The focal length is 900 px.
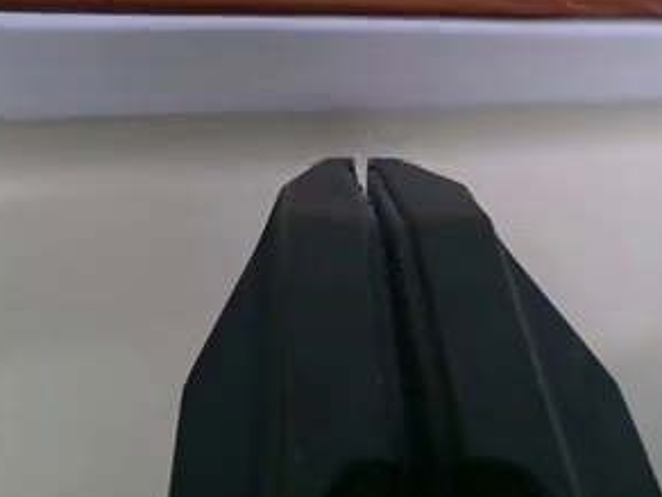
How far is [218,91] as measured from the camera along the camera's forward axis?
0.115m

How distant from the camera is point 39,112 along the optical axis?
0.358ft

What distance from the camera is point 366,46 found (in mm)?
116

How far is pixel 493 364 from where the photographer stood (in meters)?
0.066

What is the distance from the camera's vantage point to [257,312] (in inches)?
2.77

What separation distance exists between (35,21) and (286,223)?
42 mm

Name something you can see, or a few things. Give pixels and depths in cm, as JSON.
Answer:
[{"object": "white box", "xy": [252, 66], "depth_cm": 11.1}]

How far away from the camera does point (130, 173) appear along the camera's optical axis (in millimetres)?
108

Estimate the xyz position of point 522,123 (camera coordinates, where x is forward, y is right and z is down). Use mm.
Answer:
(142, 30, -20)

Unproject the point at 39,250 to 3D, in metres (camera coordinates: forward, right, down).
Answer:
(0.102, -0.033, 0.000)

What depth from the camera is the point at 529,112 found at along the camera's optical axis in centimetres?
14.5

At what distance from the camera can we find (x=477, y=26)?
0.123 m
